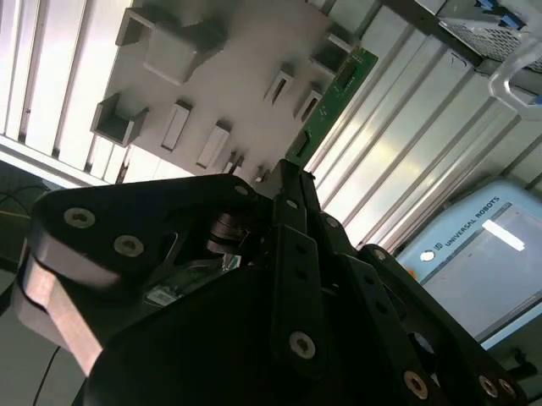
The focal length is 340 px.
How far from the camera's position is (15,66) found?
35.0cm

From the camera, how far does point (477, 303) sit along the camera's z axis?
46.8 centimetres

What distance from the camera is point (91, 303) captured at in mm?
70

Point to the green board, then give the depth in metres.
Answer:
(334, 94), 0.174 metres

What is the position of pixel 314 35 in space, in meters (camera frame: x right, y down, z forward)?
(0.043, -0.158, 0.319)

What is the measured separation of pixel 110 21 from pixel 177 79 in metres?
0.177

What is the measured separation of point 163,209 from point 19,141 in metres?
0.417

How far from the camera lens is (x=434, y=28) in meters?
0.305

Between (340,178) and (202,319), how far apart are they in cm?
35.5

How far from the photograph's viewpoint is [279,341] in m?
0.063

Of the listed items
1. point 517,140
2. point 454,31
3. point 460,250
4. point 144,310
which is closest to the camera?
point 144,310

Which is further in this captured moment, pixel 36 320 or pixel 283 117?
pixel 283 117

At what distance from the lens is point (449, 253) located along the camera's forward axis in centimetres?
41.4

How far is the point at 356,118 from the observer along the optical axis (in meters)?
0.365

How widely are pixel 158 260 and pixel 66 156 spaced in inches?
15.80

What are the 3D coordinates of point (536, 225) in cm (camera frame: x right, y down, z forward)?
(32.3, 3.0, 40.2)

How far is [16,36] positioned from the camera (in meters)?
0.335

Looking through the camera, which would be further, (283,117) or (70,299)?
(283,117)
